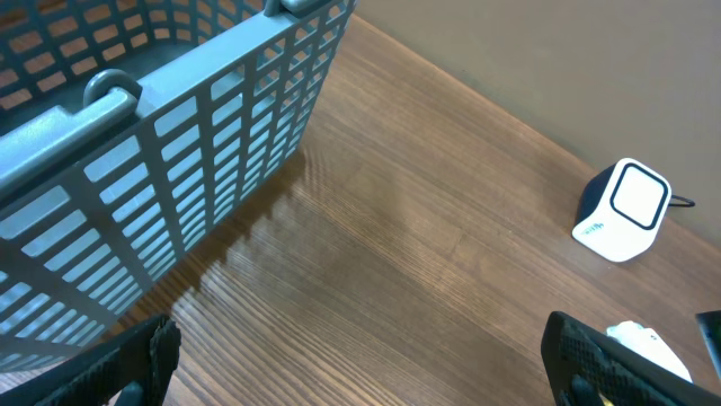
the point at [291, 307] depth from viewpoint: 15.1 inches
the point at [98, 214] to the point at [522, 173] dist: 22.0 inches
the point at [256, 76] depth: 8.8 inches
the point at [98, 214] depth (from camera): 7.1 inches
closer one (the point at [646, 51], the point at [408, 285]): The point at [408, 285]
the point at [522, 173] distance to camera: 22.8 inches
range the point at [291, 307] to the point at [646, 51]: 22.9 inches
